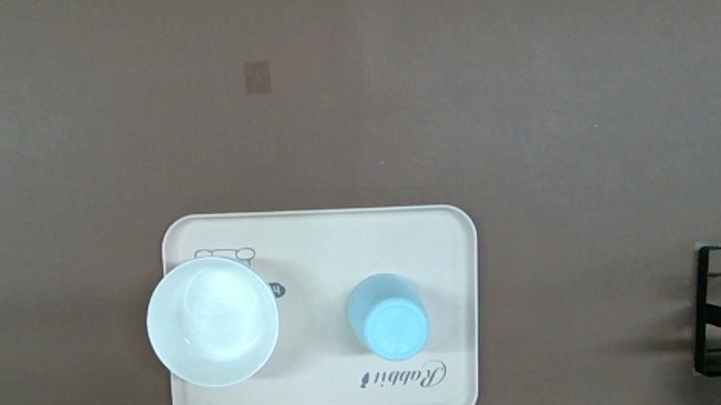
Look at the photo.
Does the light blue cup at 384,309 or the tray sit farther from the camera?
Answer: tray
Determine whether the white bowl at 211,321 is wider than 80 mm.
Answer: yes
